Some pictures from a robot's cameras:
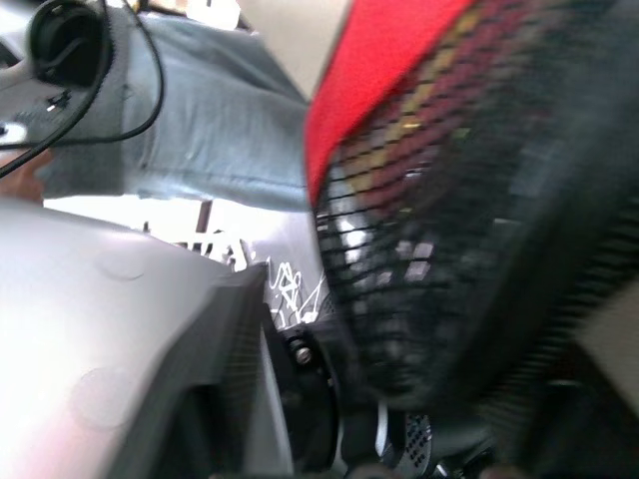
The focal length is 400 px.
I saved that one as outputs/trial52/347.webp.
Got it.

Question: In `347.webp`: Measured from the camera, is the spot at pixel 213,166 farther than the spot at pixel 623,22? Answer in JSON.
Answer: {"value": true}

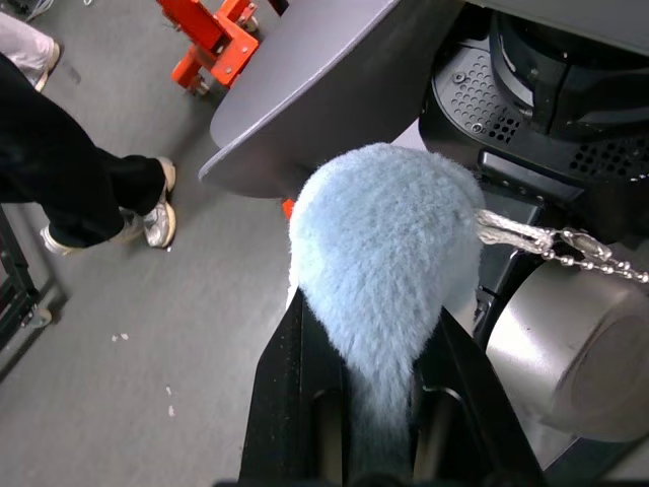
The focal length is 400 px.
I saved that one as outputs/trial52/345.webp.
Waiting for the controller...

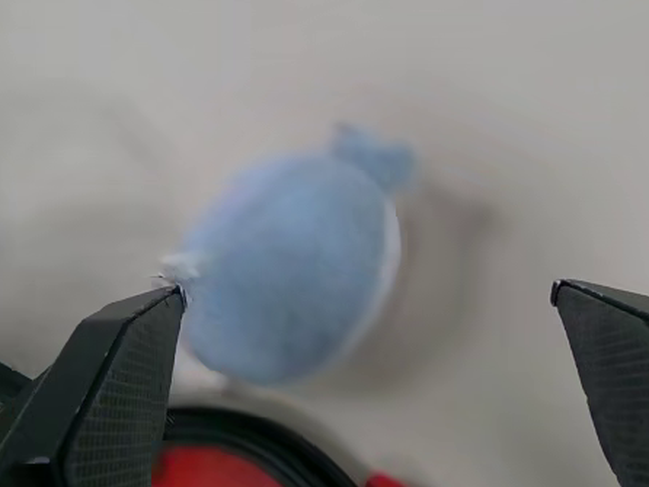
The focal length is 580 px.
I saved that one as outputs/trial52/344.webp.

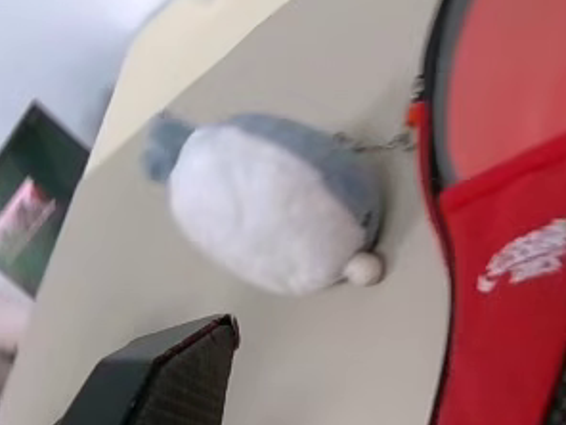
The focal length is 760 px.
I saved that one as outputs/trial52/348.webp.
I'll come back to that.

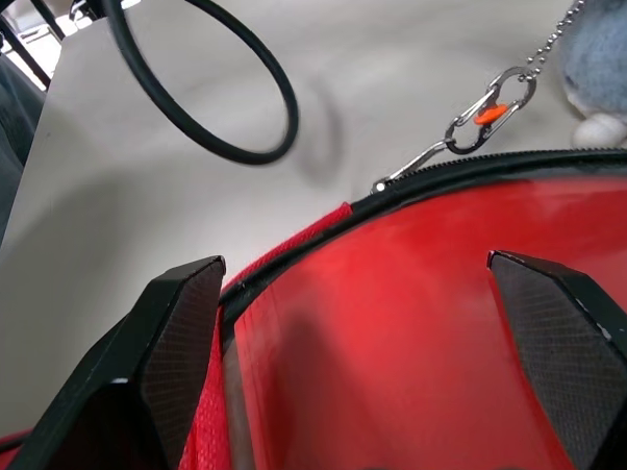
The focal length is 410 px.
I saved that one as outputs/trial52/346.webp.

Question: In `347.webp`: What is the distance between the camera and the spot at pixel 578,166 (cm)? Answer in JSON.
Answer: {"value_cm": 6.8}

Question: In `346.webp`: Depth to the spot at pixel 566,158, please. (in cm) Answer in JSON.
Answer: {"value_cm": 13.3}

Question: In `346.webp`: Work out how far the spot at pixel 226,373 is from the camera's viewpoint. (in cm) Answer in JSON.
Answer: {"value_cm": 11.7}

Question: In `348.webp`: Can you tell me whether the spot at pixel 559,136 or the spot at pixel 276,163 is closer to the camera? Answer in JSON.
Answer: {"value": "spot at pixel 559,136"}

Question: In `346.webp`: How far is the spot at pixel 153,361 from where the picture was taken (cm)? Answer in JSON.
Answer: {"value_cm": 6.3}

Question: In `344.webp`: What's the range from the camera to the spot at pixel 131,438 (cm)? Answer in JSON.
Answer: {"value_cm": 7.6}

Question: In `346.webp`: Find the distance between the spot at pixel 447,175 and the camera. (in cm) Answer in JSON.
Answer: {"value_cm": 13.1}

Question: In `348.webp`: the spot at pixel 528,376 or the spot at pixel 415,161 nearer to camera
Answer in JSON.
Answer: {"value": "spot at pixel 528,376"}

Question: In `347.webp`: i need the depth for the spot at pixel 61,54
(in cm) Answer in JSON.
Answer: {"value_cm": 31.9}

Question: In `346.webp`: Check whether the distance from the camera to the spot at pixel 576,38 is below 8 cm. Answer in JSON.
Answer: {"value": false}

